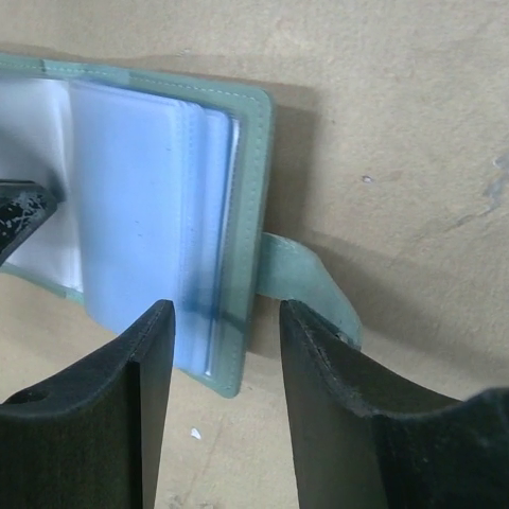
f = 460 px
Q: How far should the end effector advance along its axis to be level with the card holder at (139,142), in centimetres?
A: 4.0 cm
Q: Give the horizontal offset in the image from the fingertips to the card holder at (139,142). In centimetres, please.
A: 2.8 cm to the left
